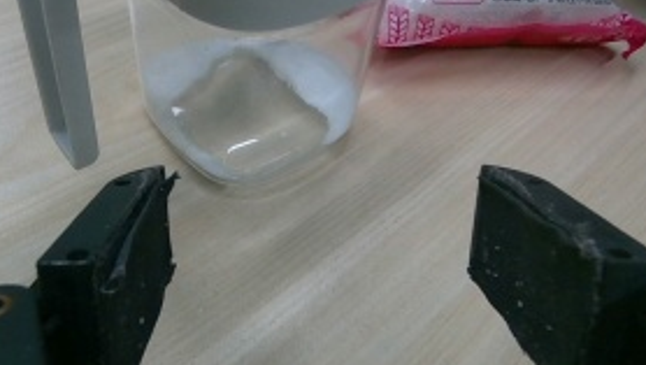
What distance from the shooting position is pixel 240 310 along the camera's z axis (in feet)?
0.496

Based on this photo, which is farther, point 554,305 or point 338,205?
point 338,205

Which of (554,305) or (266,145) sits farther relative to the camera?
(266,145)

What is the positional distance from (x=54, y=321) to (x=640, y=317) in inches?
3.10

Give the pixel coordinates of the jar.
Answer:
(254, 59)

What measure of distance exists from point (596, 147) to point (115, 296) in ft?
0.712

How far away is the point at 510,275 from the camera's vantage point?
9.1 cm

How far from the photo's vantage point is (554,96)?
9.66 inches

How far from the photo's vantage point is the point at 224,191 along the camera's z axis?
0.585 feet

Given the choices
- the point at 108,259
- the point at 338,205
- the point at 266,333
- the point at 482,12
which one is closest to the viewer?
the point at 108,259

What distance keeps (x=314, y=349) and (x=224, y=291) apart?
32 millimetres

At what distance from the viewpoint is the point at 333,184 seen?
188 millimetres

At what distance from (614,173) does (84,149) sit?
20.4 cm

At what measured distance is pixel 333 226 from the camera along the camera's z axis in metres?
0.177

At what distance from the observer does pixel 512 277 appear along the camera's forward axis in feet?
0.296

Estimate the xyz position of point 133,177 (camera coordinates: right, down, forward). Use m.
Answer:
(-0.035, -0.001, 0.090)

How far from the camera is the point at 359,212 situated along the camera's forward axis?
0.182 meters

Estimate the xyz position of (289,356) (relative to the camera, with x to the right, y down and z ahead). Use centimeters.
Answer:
(-1.0, 5.0, 14.5)
